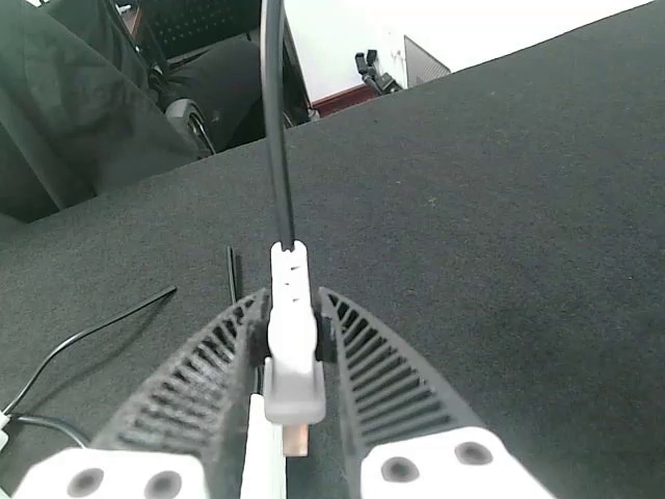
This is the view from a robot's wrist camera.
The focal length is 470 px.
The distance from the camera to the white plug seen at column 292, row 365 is 12 cm.
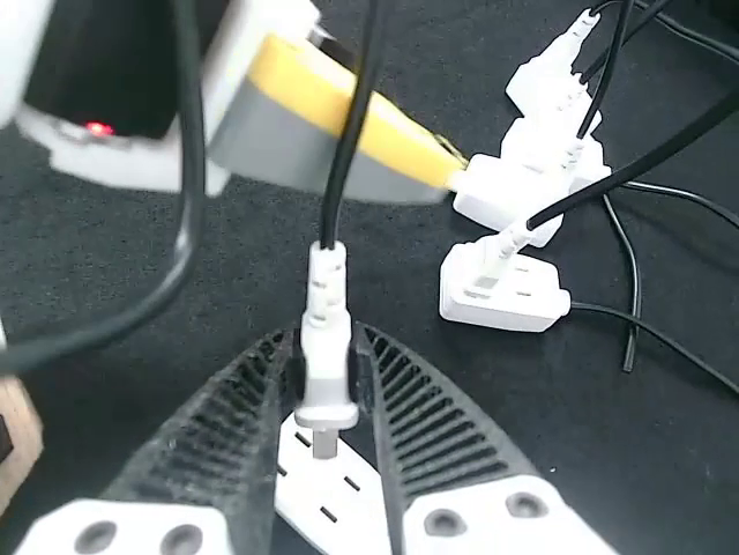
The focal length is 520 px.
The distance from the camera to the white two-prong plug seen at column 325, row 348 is 12 cm.
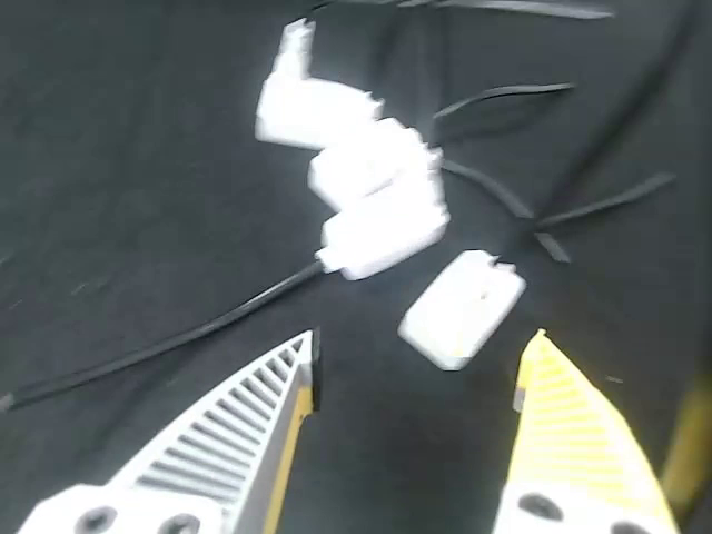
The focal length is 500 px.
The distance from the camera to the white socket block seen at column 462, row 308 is 20 cm.
